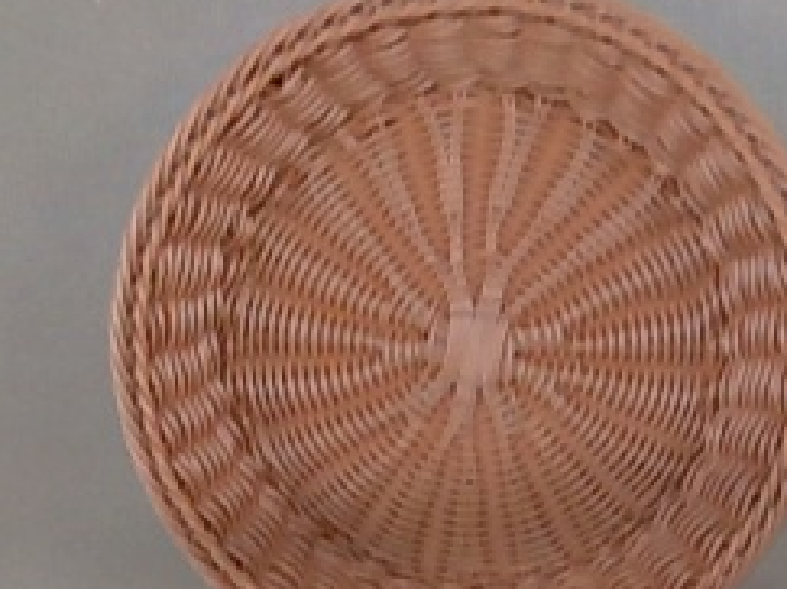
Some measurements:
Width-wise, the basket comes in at 289 millimeters.
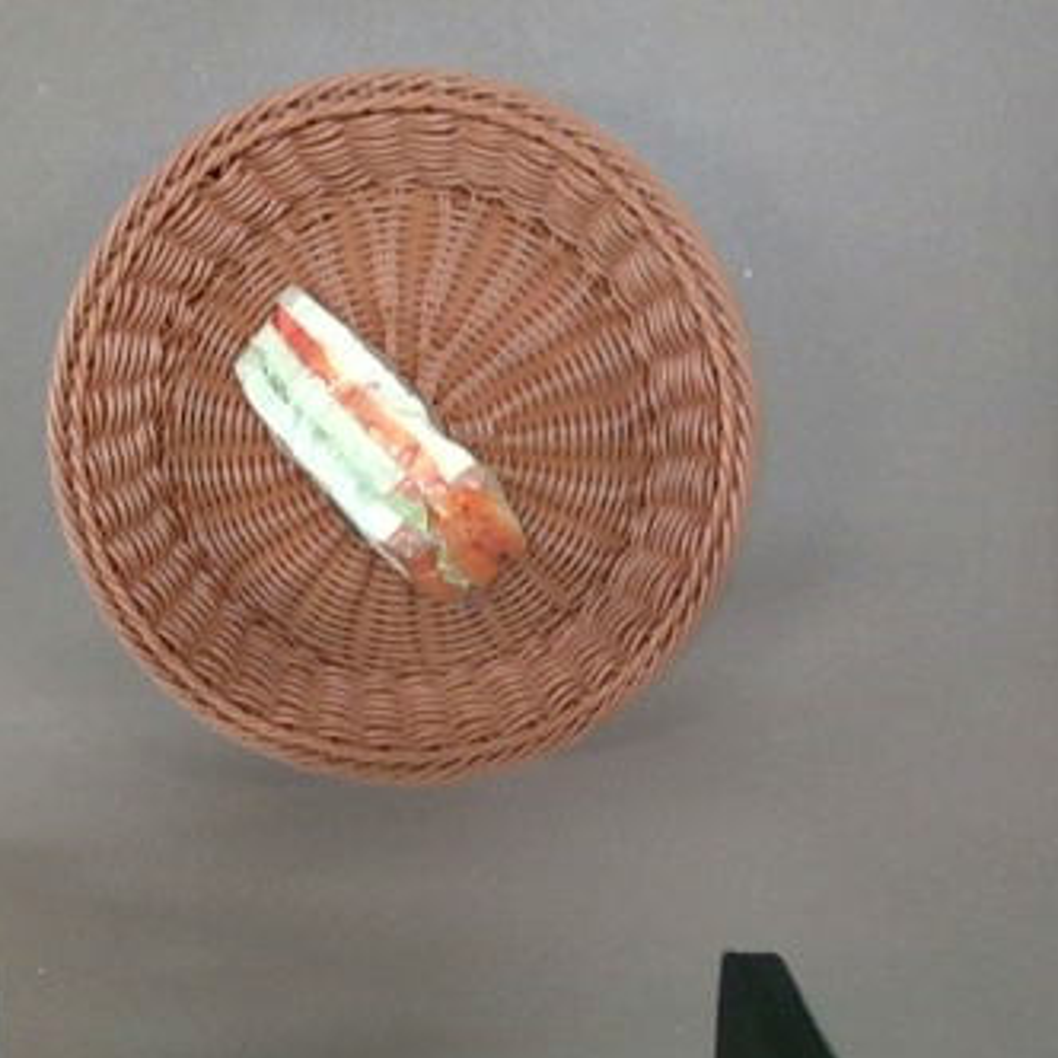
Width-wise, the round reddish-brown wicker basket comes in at 290 millimeters.
